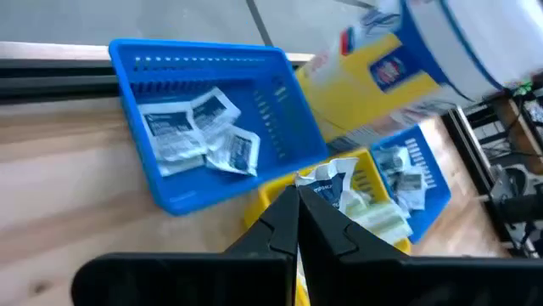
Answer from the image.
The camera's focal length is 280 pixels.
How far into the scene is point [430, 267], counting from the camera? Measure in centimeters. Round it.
Around 3 centimeters.
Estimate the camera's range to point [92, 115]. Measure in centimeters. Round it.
Around 20 centimeters.
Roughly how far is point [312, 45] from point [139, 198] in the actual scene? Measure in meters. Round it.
Around 2.06 meters.
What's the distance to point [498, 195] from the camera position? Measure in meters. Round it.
Around 0.61 meters.
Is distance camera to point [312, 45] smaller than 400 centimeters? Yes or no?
Yes.
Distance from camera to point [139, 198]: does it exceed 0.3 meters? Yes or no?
No.
